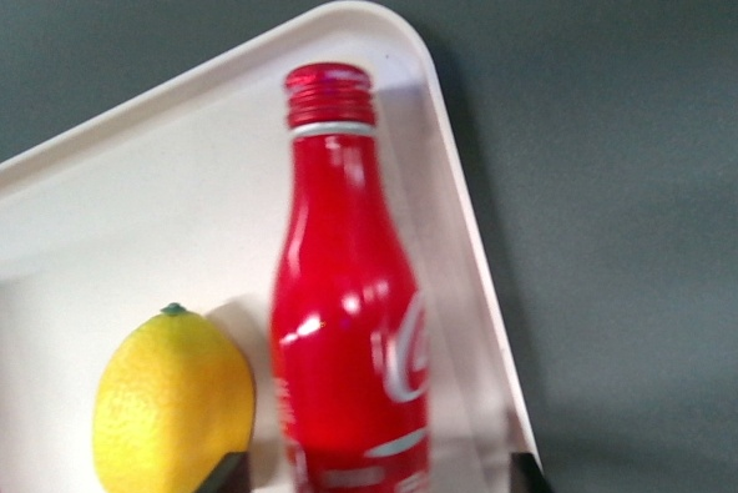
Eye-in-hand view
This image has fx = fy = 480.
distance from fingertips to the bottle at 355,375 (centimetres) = 3.6
